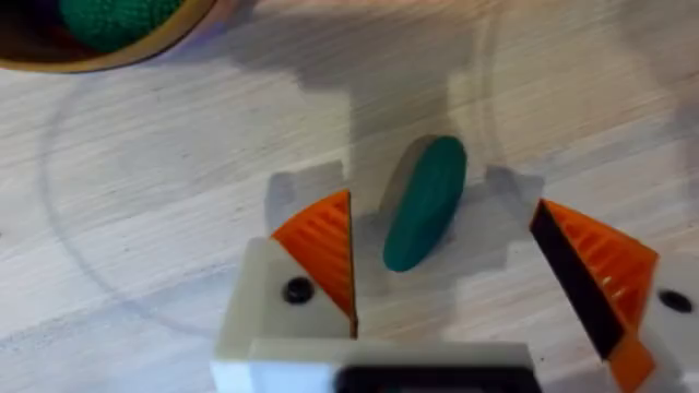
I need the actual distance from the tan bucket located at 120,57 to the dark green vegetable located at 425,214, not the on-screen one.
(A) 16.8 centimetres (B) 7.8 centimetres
A
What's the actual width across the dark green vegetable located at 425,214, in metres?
0.031 metres.
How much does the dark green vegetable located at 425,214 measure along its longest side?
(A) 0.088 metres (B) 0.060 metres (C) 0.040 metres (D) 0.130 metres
A
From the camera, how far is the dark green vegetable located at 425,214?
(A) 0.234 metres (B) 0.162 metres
A
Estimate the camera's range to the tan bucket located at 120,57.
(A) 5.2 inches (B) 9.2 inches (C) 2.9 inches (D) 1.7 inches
A
